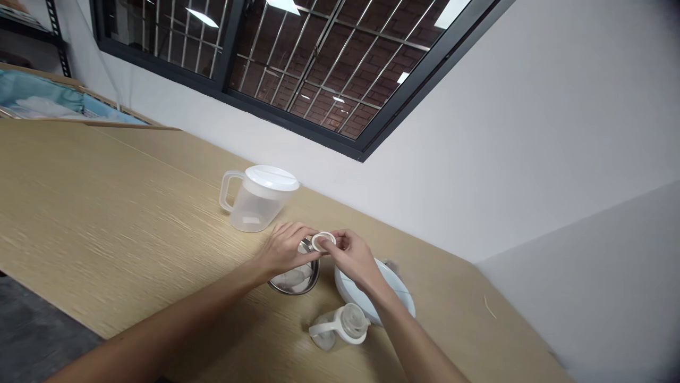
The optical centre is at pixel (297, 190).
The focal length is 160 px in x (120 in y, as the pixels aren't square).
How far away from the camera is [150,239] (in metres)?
0.340

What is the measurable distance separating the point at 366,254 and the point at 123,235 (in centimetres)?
46.8

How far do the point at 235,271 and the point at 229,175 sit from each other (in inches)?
9.73

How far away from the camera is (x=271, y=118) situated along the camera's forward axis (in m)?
0.806

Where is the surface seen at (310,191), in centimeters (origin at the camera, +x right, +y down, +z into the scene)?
(6.5, 0.4, 81.6)

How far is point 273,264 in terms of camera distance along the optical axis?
0.270 metres

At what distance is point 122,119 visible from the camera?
3.334ft

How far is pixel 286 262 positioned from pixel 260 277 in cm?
4.9

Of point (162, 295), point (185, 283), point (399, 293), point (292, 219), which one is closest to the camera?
point (162, 295)

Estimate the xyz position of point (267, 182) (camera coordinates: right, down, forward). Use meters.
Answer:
(-0.068, -0.023, 0.365)

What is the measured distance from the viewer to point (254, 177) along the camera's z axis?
1.181 ft

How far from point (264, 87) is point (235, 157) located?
1.364 metres

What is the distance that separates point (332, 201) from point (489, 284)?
794 mm

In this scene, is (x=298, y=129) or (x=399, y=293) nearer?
(x=399, y=293)

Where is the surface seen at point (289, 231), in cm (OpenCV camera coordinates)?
(-1.5, 9.4, 29.3)

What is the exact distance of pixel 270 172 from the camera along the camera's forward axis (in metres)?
0.385

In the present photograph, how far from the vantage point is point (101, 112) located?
1025 mm

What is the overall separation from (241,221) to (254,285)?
0.811 ft

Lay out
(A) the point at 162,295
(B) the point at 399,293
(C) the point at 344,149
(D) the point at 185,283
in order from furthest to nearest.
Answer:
(C) the point at 344,149 > (B) the point at 399,293 > (D) the point at 185,283 > (A) the point at 162,295

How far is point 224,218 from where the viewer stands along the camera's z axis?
0.467 meters

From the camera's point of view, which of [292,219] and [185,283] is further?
[292,219]

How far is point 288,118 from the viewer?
0.793 meters
